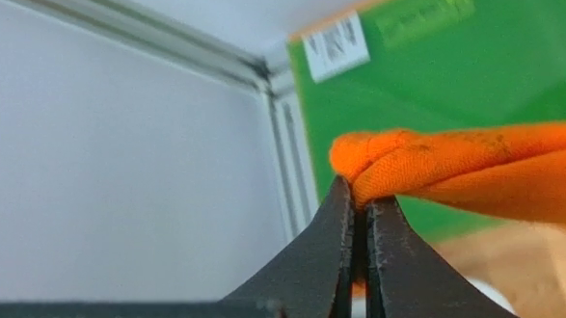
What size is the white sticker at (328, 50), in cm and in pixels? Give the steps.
Physical span ~ 7.0 cm
Opposite edges: (306, 60), (364, 35)
Apparent span = sqrt((364 - 306)**2 + (60 - 35)**2) = 63 px
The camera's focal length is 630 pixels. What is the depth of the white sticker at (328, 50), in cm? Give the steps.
Distance from the camera = focal length * physical span / apparent span = 630 * 7.0 / 63 = 70.0 cm
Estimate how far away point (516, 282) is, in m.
0.525
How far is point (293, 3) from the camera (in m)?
0.662
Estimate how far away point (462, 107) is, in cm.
58.1
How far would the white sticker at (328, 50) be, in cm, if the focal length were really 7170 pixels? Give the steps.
Distance from the camera = focal length * physical span / apparent span = 7170 * 7.0 / 63 = 796.7 cm
